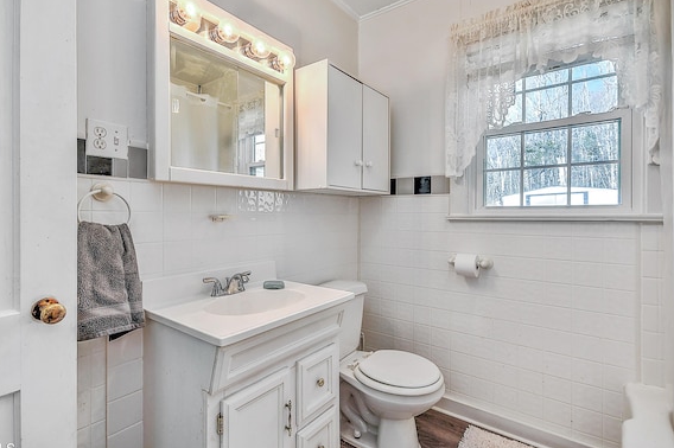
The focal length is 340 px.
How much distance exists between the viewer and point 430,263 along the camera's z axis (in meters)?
2.08

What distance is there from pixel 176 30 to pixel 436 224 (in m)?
1.61

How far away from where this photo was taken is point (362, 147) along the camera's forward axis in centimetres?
191

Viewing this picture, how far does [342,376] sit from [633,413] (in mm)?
1192

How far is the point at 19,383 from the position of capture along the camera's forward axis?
0.70 meters

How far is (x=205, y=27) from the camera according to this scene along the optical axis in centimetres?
138

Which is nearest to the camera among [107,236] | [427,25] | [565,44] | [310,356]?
[107,236]

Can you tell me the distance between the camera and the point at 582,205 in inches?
66.2

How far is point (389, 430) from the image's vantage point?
1660 millimetres

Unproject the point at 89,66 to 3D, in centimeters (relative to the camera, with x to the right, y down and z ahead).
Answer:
(-82, -52, 111)

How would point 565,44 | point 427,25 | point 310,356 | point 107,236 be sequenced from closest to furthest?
point 107,236, point 310,356, point 565,44, point 427,25

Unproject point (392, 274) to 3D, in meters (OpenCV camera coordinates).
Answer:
(0.36, 0.33, 2.23)

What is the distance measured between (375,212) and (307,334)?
1.15 metres

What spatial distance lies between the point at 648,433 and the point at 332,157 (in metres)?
1.61

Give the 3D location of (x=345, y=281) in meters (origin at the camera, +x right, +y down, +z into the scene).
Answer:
(0.06, 0.36, 2.16)

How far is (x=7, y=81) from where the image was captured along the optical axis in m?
0.68

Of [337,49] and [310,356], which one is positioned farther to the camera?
[337,49]

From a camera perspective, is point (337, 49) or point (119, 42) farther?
point (337, 49)

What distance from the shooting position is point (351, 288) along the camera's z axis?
1962 millimetres

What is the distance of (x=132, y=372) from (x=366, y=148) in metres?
1.51

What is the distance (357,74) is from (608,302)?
1.96 meters

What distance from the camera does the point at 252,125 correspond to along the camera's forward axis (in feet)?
5.17

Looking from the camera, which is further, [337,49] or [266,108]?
[337,49]
